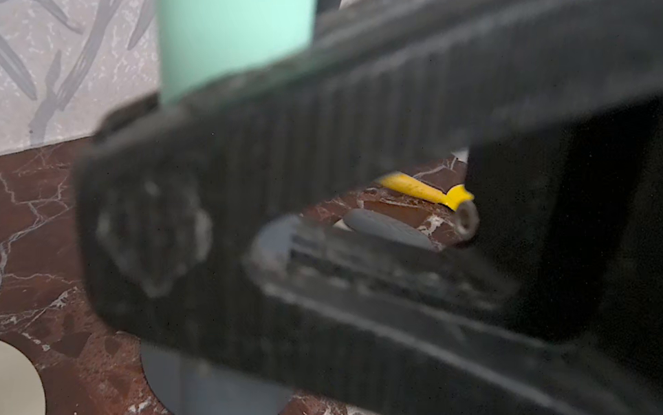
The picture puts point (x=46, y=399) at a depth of 312 millimeters.
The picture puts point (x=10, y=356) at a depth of 318 millimeters.
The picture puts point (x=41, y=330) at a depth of 348 millimeters.
